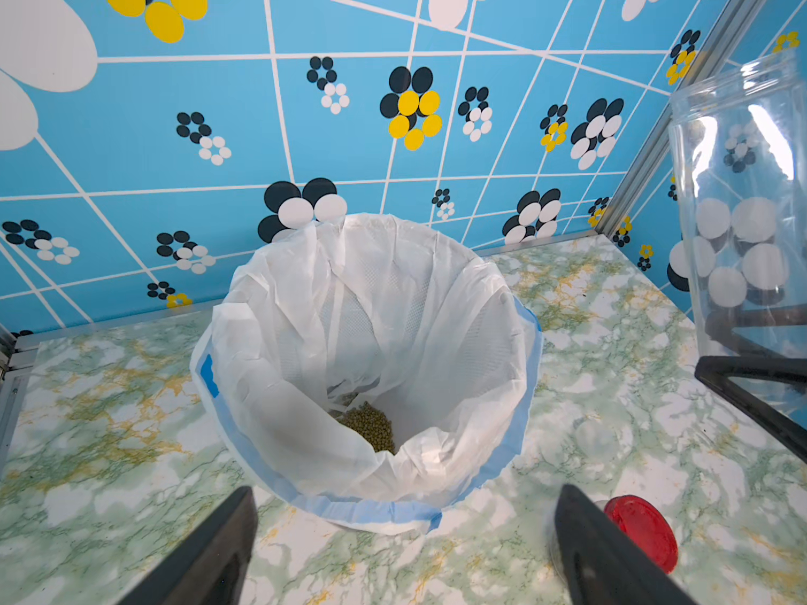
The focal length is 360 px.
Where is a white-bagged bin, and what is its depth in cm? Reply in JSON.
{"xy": [258, 361], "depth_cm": 24.8}
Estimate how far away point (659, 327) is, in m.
0.714
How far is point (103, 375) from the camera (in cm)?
50.0
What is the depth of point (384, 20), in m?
0.444
